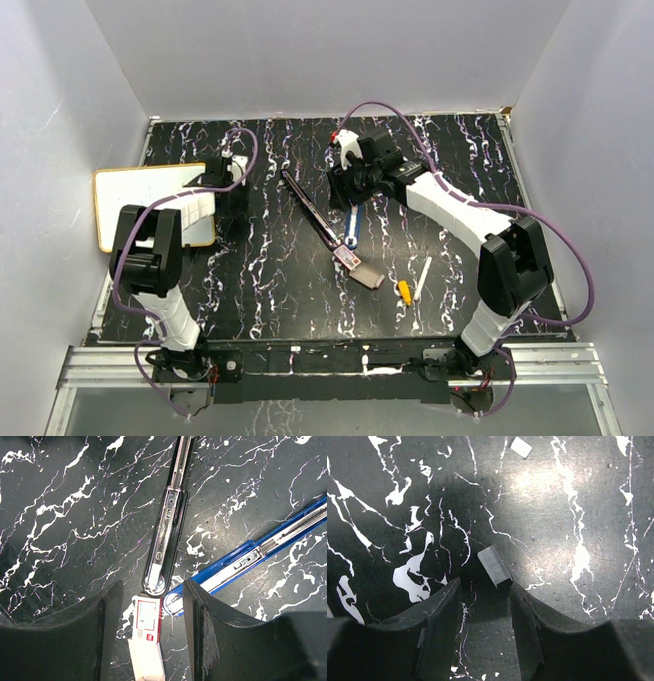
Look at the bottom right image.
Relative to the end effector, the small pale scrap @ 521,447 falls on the right.
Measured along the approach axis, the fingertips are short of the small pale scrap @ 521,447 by 5 cm.
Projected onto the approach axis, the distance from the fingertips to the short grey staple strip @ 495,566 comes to 1 cm.
